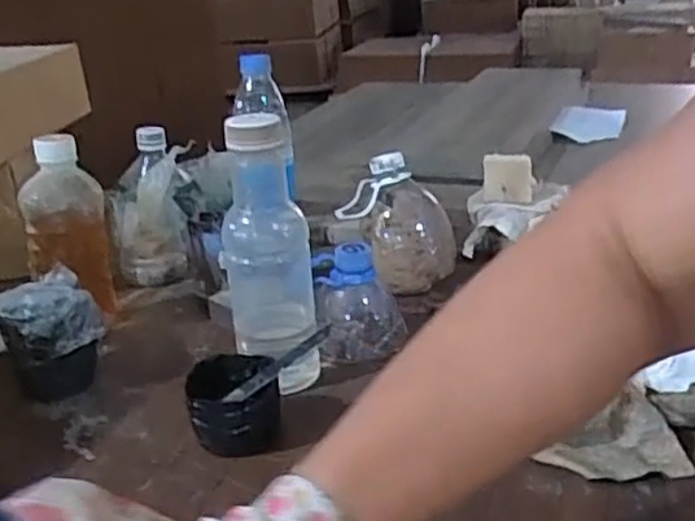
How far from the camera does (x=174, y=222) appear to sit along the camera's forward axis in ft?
2.66

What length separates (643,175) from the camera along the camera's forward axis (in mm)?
319

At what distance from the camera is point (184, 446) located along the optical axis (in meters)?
0.54

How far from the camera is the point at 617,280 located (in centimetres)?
31.9

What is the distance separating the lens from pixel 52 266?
0.64 meters

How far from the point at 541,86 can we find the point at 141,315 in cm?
118.2

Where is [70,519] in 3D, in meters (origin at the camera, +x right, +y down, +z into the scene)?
(-0.082, 0.077, 0.226)

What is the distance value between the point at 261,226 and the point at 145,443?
0.581 feet

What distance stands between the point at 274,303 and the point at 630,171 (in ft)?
1.22

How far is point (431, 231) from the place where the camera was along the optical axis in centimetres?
71.6

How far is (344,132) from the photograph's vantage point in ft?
5.43

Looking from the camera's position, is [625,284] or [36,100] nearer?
[625,284]

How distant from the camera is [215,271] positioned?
0.73m

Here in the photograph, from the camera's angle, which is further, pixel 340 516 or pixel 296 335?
pixel 296 335

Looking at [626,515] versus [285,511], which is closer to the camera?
[285,511]

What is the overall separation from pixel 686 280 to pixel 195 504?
0.33 meters

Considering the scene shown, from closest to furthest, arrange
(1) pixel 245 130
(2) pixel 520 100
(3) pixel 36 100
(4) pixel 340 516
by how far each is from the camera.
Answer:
1. (4) pixel 340 516
2. (1) pixel 245 130
3. (3) pixel 36 100
4. (2) pixel 520 100

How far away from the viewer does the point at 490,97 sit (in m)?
1.57

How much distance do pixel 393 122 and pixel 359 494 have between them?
149.6 centimetres

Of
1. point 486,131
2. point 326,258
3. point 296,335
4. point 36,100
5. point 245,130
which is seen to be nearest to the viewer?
point 245,130

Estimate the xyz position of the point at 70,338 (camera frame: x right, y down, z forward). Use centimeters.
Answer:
(-21.0, 6.0, 58.5)

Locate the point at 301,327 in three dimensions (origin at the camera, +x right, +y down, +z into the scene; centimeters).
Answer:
(-3.6, 5.2, 59.8)

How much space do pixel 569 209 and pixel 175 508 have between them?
311 millimetres
